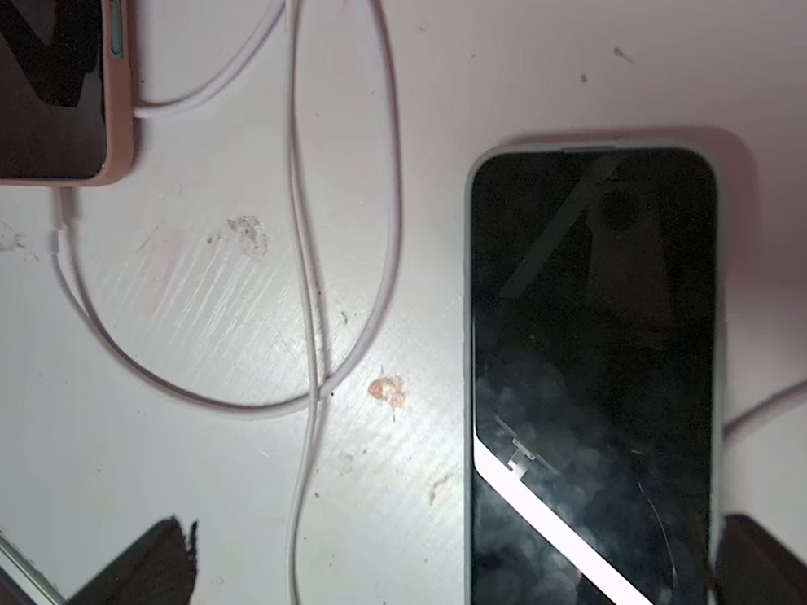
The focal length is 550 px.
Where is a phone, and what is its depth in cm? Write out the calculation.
Location: (592, 263)
Opposite edges: (467, 417), (717, 417)
Size in the image = 717 - 467 = 250 px
Physical size: about 7.2 cm
Distance = focal length * physical size / size in the image = 550 * 7.2 / 250 = 15.8 cm
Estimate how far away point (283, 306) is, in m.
0.196
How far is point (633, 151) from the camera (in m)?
0.155
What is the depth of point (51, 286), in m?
0.219
